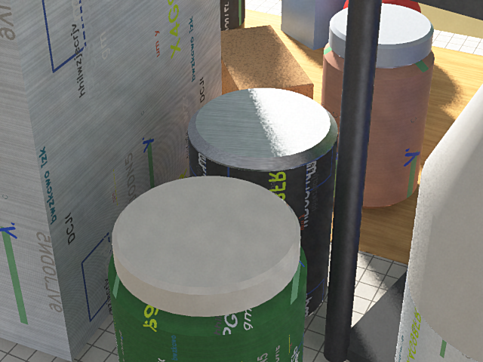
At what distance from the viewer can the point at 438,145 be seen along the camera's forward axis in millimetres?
246

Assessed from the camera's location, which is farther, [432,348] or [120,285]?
[120,285]

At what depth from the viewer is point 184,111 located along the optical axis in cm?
49.6

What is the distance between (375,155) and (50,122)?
21.7 centimetres

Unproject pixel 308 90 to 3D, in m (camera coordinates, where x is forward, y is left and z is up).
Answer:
(0.606, -0.047, 0.064)

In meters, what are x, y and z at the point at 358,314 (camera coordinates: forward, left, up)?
(0.465, -0.064, -0.073)

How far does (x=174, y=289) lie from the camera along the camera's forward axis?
316 mm

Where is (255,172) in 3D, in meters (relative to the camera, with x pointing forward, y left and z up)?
(0.393, -0.006, 0.004)

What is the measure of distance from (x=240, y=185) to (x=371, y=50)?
81 millimetres

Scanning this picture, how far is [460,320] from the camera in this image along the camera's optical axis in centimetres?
23.4

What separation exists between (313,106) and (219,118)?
0.158 ft

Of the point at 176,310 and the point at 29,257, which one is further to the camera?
the point at 29,257

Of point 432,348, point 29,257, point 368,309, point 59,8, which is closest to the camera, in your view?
point 432,348

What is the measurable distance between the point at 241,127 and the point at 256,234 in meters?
0.088

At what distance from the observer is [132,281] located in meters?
0.327

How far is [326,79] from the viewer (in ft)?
1.668

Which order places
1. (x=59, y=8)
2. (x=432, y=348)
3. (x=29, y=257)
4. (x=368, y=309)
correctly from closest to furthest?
(x=432, y=348)
(x=59, y=8)
(x=29, y=257)
(x=368, y=309)

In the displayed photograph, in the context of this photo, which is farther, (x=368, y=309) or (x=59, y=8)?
(x=368, y=309)

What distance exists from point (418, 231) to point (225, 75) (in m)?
0.404

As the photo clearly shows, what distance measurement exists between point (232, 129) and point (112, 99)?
0.196 ft

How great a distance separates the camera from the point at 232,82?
616mm

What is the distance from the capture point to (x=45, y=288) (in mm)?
411

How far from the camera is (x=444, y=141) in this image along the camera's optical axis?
24.0 cm
